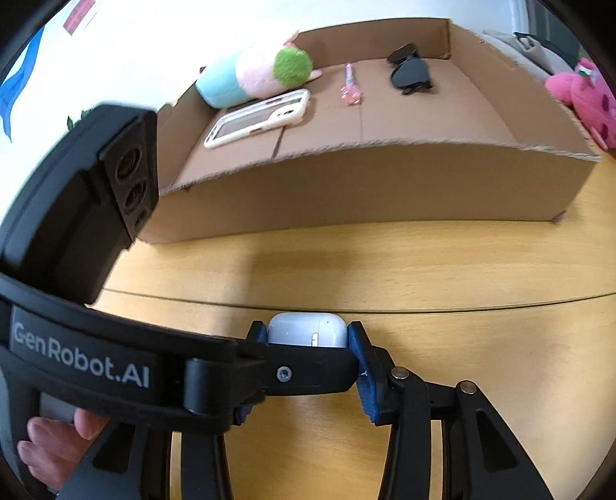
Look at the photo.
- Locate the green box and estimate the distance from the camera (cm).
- I'd need a view that shows the green box, and this one doesn't.
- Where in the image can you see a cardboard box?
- (385, 185)
